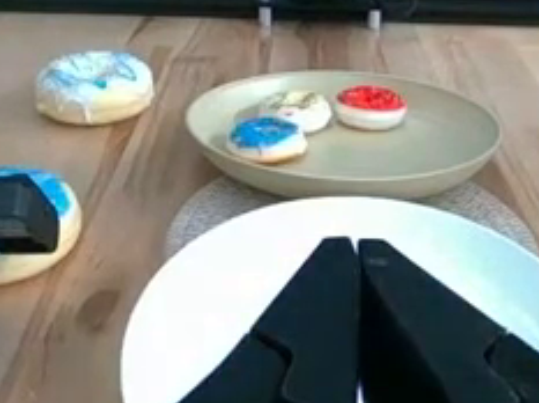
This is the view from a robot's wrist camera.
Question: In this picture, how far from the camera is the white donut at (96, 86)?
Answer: 52.5cm

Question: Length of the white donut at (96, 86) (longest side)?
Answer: 8.0cm

